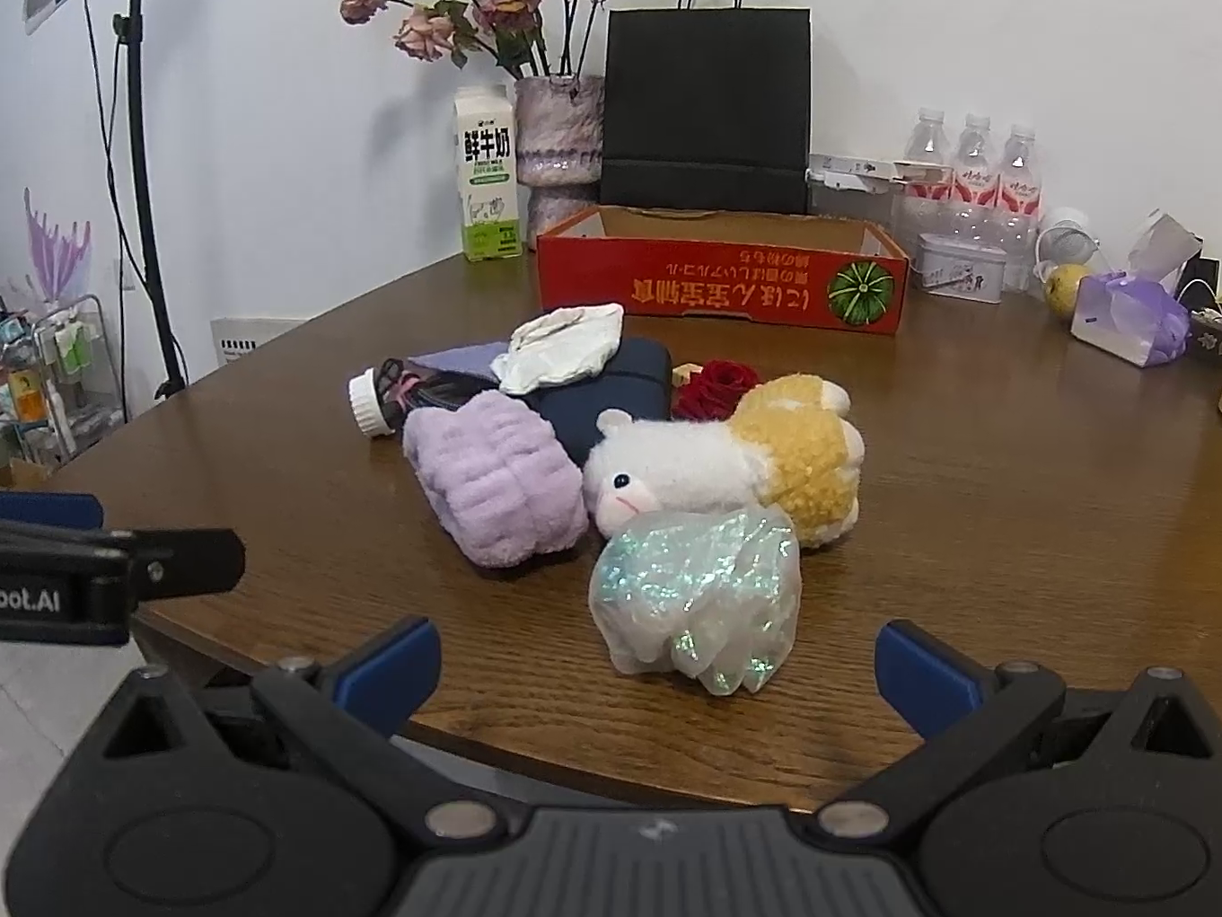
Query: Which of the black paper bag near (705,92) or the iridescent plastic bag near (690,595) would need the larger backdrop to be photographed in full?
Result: The black paper bag
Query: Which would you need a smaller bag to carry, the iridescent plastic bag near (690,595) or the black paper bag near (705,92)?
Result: The iridescent plastic bag
